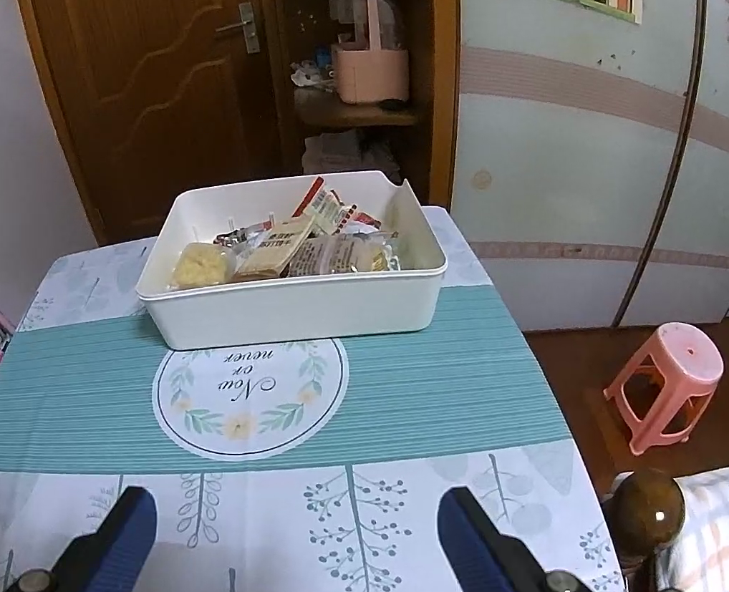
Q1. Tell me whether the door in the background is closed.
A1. Yes, it looks closed.

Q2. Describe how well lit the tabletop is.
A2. Evenly and fairly well lit.

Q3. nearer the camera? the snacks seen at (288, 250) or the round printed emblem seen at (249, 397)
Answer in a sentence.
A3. The round printed emblem is closer to the camera.

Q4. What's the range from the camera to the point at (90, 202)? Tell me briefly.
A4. Approximately 152.5 cm.

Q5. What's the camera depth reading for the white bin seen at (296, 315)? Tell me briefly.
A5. Close to 43.0 cm.

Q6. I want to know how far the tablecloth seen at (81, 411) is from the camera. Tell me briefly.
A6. Roughly 37.7 cm.

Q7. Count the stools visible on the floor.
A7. There is one stool on the floor.

